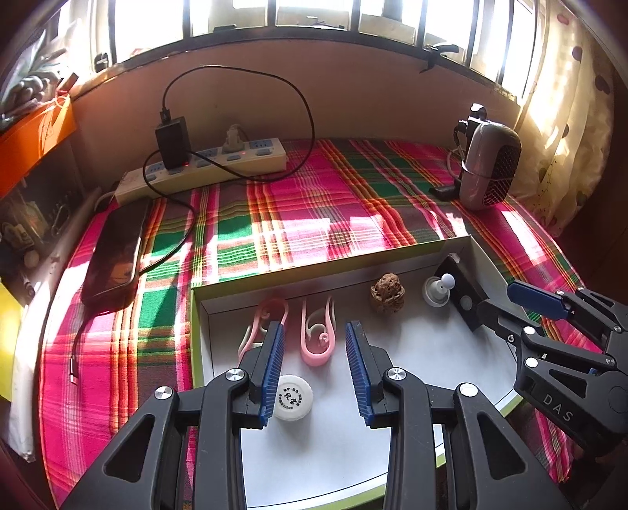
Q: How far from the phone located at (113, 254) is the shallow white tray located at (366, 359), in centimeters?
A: It comes to 25.5 cm.
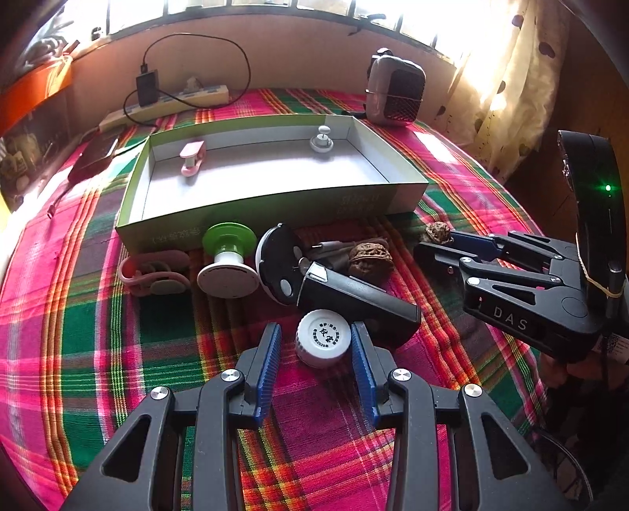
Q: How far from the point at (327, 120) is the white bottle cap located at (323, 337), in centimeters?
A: It comes to 25.0 cm.
